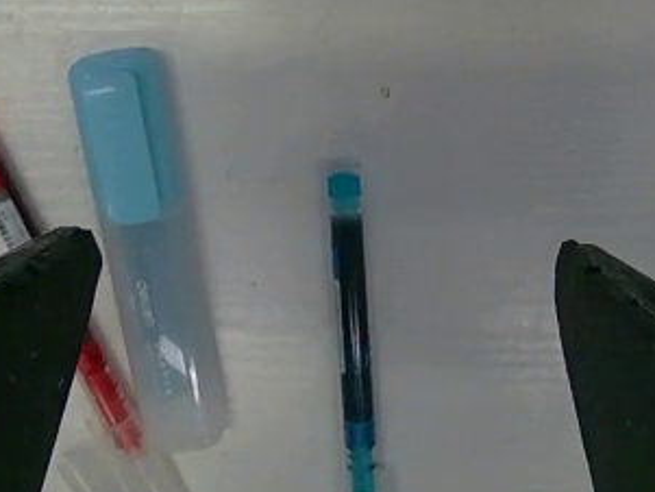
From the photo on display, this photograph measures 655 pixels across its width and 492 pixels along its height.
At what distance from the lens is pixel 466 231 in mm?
253

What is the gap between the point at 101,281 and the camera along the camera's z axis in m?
0.254

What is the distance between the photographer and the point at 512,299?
0.854 feet

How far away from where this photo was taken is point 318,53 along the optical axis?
9.22 inches

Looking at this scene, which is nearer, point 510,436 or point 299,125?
point 299,125

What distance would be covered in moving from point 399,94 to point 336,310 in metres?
0.067

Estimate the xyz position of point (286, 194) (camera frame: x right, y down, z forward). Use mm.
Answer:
(-12, -15, 247)

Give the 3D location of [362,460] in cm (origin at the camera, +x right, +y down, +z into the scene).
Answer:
(1.1, 6.5, 26.9)

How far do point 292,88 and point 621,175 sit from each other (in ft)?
0.328

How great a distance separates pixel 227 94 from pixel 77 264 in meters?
0.101

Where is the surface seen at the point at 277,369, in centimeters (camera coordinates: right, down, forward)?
(-1.5, 3.7, 26.4)

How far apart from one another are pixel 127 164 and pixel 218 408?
0.083 metres

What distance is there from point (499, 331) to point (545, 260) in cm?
2.6

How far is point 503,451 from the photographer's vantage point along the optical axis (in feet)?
0.908

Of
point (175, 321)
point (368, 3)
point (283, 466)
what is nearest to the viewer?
point (368, 3)

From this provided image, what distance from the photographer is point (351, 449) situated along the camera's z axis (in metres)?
0.268

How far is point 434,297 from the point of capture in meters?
0.259

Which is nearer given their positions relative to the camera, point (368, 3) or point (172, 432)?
point (368, 3)

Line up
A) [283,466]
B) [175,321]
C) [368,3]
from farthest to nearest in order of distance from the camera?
[283,466] → [175,321] → [368,3]

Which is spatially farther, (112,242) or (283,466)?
(283,466)

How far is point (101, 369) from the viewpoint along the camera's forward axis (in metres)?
0.258

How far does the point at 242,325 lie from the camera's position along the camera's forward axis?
259mm

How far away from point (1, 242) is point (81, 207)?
0.025m
